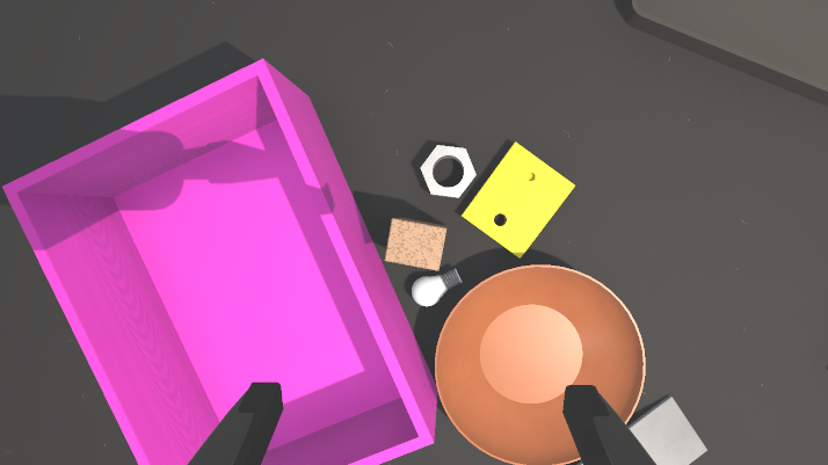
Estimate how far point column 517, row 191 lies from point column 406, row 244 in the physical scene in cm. 11.3 cm
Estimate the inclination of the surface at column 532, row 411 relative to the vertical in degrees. 53°
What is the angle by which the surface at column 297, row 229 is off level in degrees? 0°
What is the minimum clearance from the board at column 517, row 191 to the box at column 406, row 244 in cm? 1.4 cm
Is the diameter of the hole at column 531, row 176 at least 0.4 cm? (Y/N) Y
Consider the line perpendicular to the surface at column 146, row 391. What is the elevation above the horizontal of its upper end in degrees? 0°
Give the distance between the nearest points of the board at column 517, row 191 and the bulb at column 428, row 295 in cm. 3.7 cm
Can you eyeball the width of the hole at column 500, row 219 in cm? 1.0 cm
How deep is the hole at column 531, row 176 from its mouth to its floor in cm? 0.5 cm
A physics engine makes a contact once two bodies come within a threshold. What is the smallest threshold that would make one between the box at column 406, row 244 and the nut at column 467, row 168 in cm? 2.3 cm
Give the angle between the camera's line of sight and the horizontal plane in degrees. 86°
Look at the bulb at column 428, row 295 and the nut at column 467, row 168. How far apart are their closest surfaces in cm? 5.7 cm
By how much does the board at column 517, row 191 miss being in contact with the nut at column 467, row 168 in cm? 0.9 cm
